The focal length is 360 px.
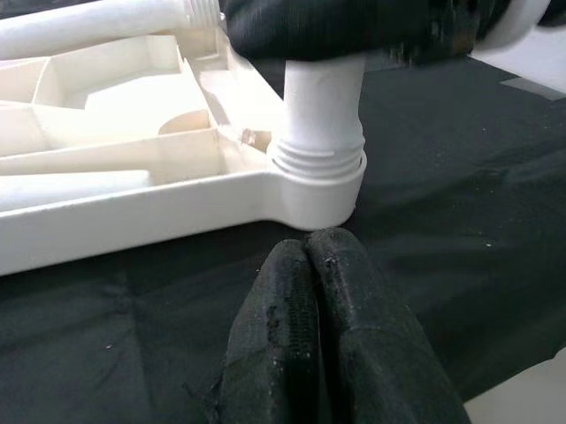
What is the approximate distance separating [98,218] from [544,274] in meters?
0.241

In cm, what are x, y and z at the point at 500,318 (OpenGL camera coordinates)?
(11.1, -5.5, -18.5)

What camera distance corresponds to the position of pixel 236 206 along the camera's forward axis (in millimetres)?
194

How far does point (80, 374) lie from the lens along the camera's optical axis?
0.149 m

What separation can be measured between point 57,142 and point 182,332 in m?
0.155

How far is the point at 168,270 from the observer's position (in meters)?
0.190

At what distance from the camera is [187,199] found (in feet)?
0.578

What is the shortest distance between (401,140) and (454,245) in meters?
0.116

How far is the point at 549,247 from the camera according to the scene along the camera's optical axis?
218 millimetres

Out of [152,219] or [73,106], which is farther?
[73,106]

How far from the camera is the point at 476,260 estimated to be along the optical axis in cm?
20.7

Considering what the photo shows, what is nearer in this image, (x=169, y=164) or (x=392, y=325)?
(x=392, y=325)

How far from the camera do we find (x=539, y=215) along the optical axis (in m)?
0.238

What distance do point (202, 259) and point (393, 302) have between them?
5.76 inches

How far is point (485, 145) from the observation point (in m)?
0.300

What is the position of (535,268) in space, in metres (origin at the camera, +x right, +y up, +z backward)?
(0.143, -0.032, -0.206)

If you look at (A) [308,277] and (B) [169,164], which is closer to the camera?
(A) [308,277]
